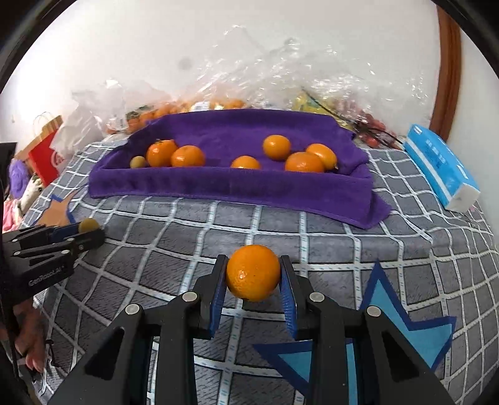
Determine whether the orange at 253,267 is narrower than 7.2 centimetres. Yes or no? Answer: yes
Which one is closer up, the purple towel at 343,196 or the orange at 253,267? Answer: the orange
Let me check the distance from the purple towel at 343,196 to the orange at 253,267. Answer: 11.4 centimetres
